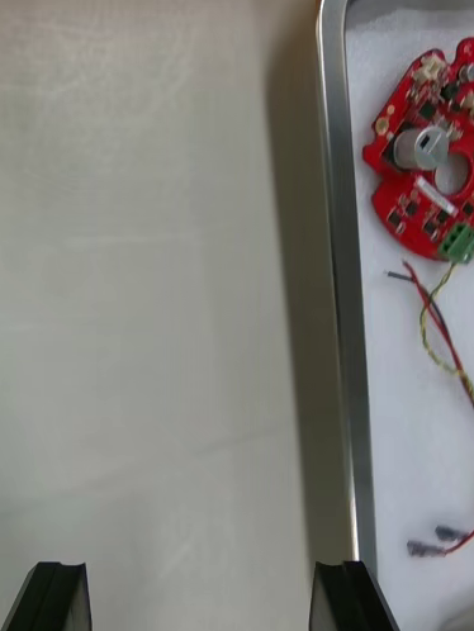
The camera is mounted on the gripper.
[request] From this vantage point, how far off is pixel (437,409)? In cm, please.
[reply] 26.6
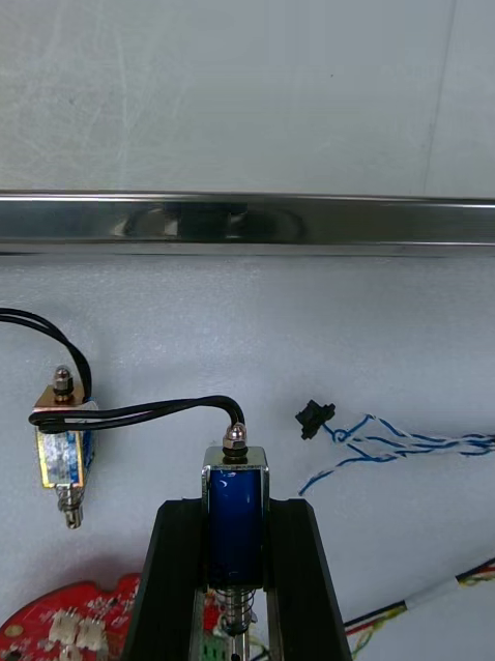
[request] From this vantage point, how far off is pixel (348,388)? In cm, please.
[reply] 14.7
